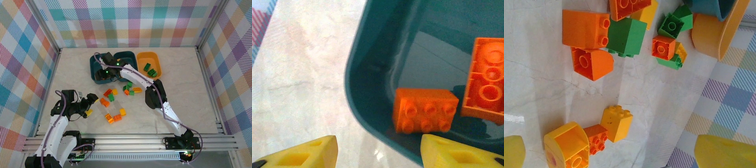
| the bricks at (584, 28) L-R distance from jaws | 2.1 cm to the left |
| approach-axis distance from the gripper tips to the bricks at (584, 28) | 9.2 cm |
